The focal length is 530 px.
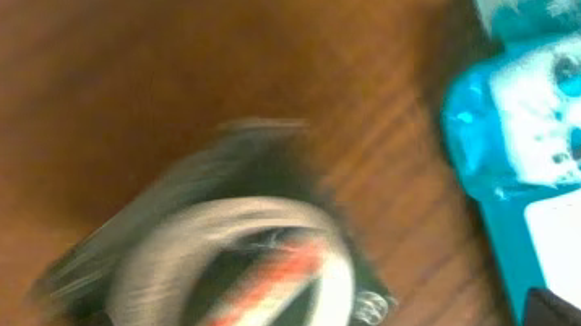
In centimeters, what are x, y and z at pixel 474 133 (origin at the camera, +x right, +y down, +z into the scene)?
(5.2, -0.8, 14.6)

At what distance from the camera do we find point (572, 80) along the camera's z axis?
13.2 cm

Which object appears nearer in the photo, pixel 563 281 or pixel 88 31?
pixel 563 281

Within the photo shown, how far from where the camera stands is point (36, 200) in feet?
0.50

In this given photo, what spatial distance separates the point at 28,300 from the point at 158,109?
65 millimetres

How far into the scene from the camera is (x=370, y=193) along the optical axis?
161 millimetres

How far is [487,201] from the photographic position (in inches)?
5.74

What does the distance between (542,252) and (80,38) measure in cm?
14.2

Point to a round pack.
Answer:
(229,302)

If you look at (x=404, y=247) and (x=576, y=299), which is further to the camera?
(x=404, y=247)

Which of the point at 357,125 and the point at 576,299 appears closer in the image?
the point at 576,299

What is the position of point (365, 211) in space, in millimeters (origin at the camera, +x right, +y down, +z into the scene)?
(23, 15, 161)

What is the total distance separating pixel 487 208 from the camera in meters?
0.15

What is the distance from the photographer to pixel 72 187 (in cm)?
15.3

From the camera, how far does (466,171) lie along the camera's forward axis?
150 millimetres

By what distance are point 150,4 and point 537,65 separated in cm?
11.1

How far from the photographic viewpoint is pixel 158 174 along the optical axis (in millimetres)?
156

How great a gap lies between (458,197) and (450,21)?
2.20 inches
